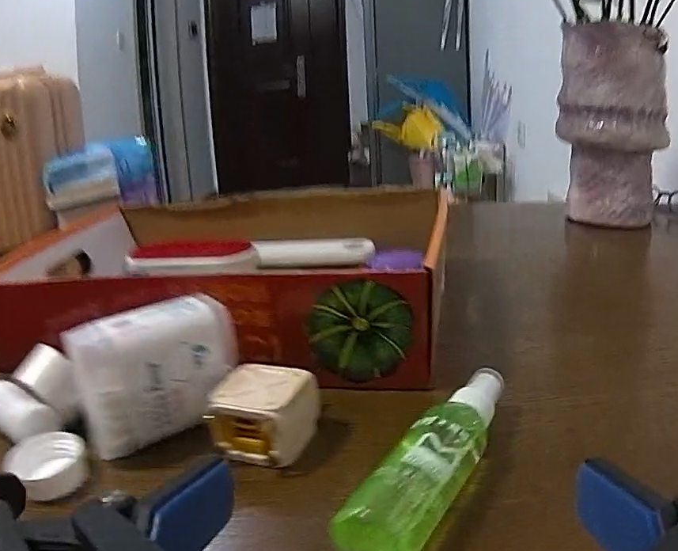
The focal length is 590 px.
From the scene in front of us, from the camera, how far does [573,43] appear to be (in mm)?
579

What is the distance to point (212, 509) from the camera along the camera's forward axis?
113mm

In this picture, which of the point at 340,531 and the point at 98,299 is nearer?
the point at 340,531

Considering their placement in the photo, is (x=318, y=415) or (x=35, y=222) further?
(x=35, y=222)

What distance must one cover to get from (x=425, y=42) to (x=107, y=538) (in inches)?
126.64

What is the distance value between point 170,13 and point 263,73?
103.4 centimetres

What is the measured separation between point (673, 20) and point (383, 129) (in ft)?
7.30

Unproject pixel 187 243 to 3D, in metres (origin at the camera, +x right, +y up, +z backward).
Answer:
(-0.144, 0.032, -0.548)

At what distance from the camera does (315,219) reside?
0.53 meters

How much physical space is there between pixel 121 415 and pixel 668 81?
3.005 feet

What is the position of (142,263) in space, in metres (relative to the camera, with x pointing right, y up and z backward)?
(-0.181, 0.013, -0.522)

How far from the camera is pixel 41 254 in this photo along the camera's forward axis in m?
0.44

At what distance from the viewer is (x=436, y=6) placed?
290.9cm

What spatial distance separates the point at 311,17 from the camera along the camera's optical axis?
15.121 feet

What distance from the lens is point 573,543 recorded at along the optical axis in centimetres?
19.5

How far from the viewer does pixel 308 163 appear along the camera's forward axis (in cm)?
499.6

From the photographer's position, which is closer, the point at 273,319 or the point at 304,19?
the point at 273,319

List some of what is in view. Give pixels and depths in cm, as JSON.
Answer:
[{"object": "large white bottle", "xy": [49, 380], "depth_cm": 28.7}, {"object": "white cap", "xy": [47, 468], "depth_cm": 24.5}, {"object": "green spray bottle", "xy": [418, 480], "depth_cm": 20.1}, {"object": "cream cube", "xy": [264, 416], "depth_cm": 25.3}, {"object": "orange cardboard box", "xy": [280, 325], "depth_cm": 32.2}]
